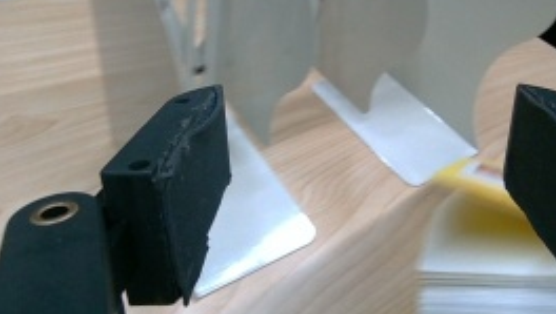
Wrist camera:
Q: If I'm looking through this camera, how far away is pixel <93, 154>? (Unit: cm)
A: Approx. 32.3 centimetres
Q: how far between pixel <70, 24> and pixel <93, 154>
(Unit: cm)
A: Approx. 16.3 centimetres
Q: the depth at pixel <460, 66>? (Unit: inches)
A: Approx. 13.9 inches
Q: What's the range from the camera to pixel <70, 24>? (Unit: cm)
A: Approx. 42.2 centimetres
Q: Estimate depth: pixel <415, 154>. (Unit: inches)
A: Approx. 14.0 inches
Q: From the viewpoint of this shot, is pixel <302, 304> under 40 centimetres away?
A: Yes
